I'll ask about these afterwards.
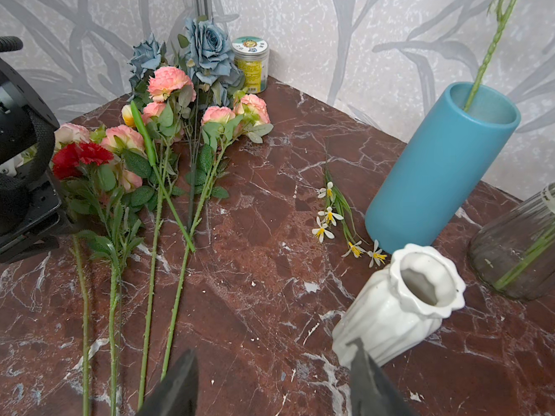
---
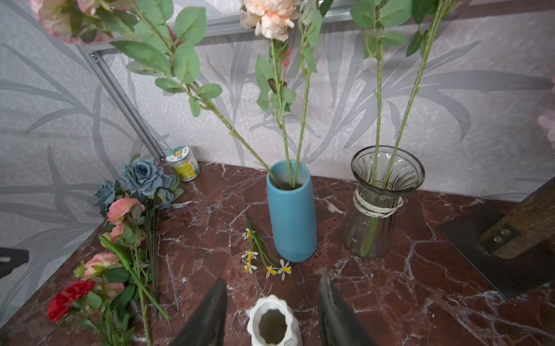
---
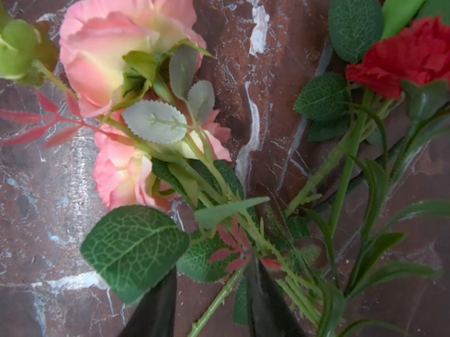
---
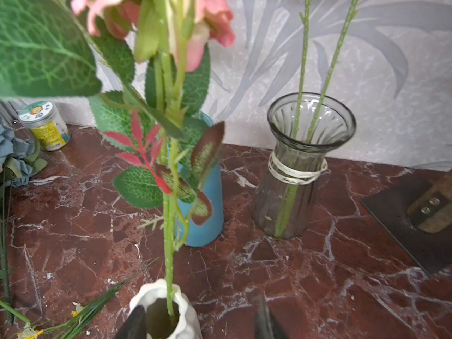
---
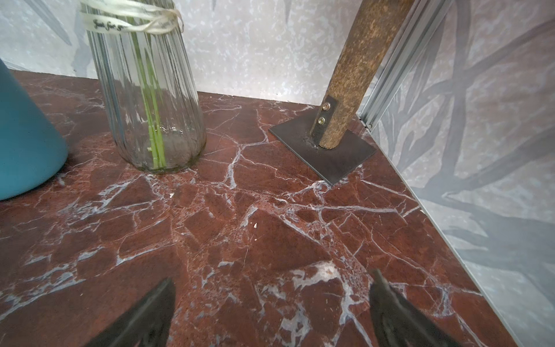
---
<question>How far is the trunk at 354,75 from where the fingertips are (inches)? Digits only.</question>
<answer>10.1</answer>
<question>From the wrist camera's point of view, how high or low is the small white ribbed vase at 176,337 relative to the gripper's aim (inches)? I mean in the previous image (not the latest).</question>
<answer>4.1 down</answer>
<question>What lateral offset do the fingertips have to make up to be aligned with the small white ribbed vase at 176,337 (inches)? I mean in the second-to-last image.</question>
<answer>0.8 left</answer>
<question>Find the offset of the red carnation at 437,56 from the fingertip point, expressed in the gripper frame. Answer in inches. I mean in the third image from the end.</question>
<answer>4.0 right / 2.9 up / 1.7 forward</answer>
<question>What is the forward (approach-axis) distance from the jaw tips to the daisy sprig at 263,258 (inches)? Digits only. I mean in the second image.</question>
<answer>10.4</answer>
